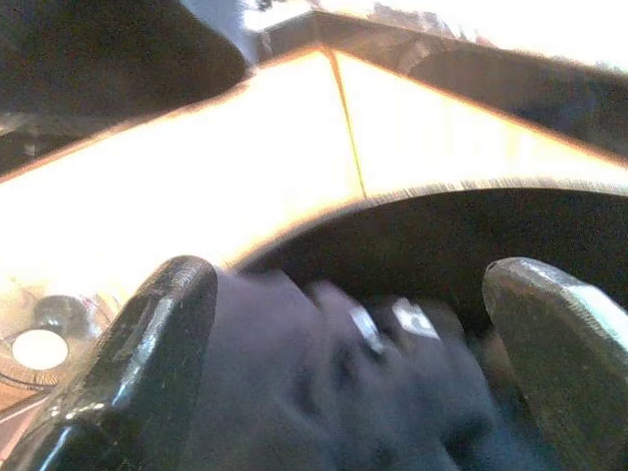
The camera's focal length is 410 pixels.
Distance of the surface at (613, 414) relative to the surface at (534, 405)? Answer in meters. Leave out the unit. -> 0.020
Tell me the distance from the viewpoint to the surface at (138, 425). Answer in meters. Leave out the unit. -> 0.061
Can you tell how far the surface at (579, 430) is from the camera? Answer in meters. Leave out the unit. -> 0.069
